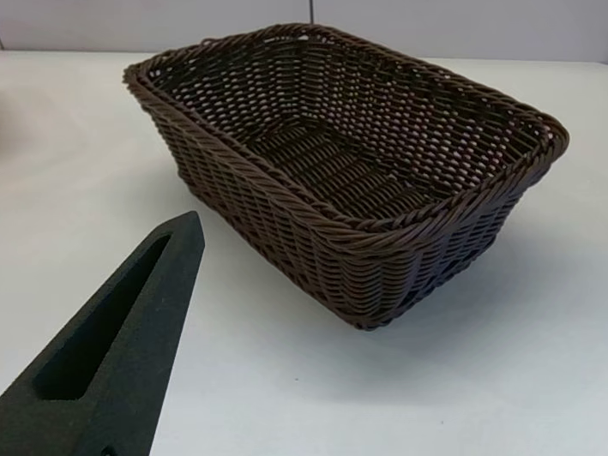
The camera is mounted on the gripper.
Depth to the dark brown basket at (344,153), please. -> 500 mm or so.
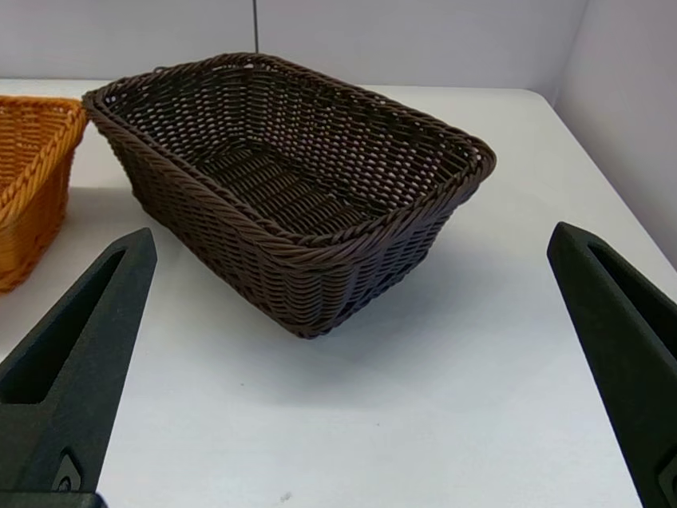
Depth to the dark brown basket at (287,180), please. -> 487 mm or so.
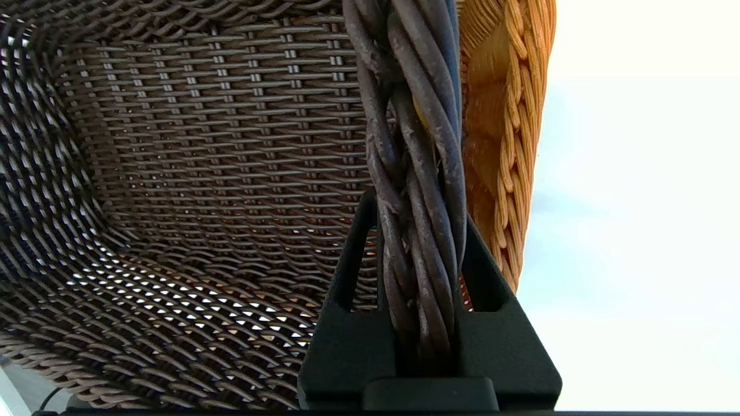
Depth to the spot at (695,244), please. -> 235 mm or so.
